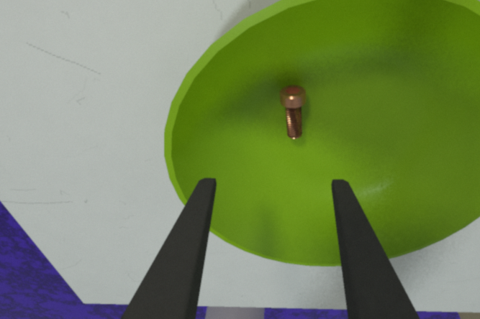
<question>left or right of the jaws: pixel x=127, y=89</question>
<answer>Left</answer>
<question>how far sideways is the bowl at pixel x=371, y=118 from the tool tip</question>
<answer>50 millimeters to the right</answer>
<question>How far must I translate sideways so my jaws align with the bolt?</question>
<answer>8 millimeters to the right</answer>
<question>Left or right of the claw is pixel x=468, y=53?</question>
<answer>Right</answer>
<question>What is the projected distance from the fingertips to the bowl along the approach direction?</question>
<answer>About 55 millimeters</answer>
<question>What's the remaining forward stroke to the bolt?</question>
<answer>About 44 millimeters</answer>
